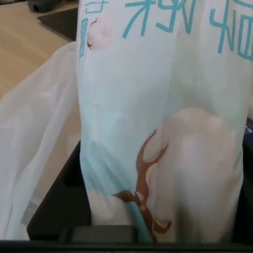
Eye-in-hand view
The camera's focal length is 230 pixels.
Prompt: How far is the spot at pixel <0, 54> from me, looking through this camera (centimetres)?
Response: Estimated at 40.6 cm.

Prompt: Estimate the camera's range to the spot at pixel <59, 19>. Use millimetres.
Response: Its depth is about 511 mm.

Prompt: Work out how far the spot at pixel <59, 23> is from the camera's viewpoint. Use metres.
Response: Somewhere near 0.494 m.

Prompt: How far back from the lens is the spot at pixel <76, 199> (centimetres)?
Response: It's roughly 7.8 cm from the lens.

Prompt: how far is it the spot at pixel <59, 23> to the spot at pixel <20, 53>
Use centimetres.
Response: That's roughly 13.2 cm.

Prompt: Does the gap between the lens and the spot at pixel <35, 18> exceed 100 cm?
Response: no

